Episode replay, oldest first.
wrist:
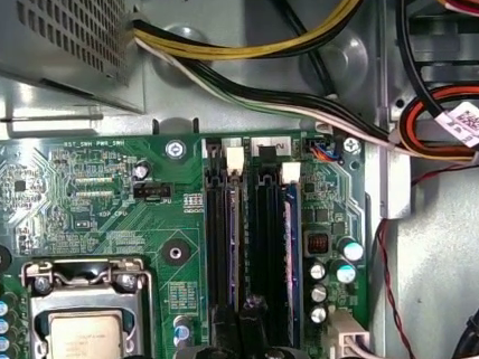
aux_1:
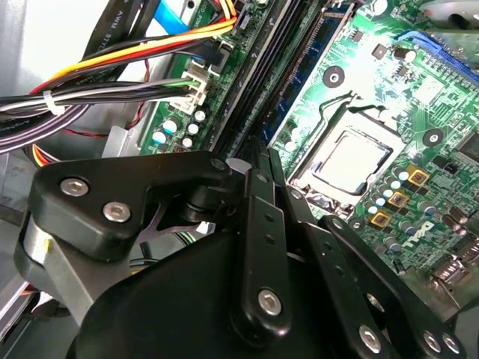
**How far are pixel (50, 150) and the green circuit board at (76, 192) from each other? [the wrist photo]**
about 20 mm

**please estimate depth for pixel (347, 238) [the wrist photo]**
about 188 mm

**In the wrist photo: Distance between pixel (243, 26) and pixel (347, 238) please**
about 101 mm

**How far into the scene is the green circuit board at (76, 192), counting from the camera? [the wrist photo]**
about 181 mm

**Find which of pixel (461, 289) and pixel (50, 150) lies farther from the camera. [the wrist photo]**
pixel (461, 289)

